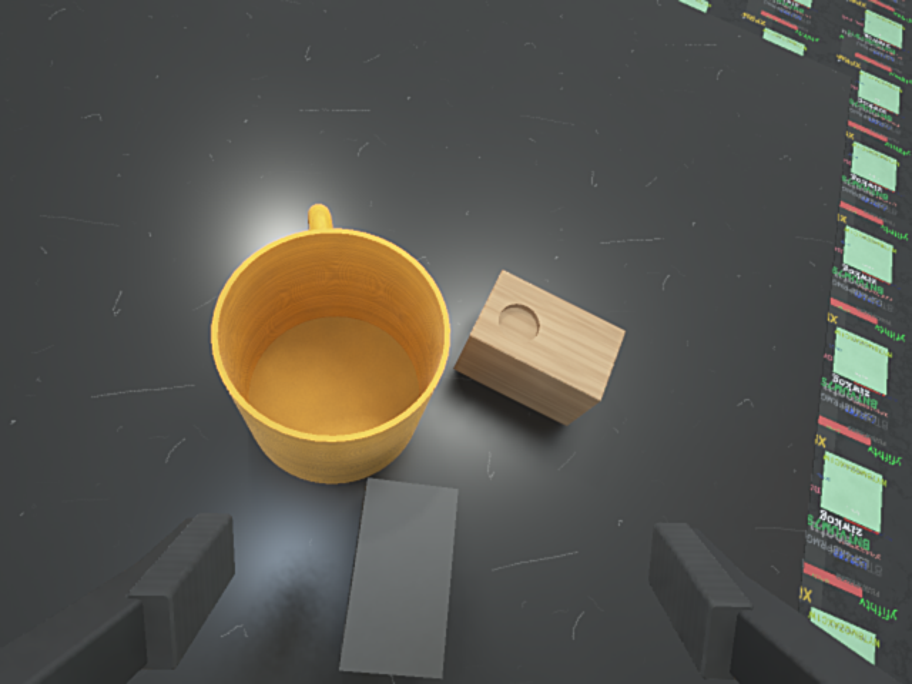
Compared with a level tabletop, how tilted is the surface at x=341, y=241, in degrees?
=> 90
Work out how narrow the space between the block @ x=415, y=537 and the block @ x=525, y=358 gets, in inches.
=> 3
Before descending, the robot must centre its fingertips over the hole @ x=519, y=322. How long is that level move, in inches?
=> 5
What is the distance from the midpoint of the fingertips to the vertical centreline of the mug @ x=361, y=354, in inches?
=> 4
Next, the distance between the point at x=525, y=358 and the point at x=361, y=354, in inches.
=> 3
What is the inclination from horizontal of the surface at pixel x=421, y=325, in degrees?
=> 90
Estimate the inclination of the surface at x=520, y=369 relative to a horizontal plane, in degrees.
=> 89
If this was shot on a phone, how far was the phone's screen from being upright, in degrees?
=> 64
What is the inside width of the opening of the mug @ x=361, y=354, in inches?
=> 3
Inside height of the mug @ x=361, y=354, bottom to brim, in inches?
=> 3
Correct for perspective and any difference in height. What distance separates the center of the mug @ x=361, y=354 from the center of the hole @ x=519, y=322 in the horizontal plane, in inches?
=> 4
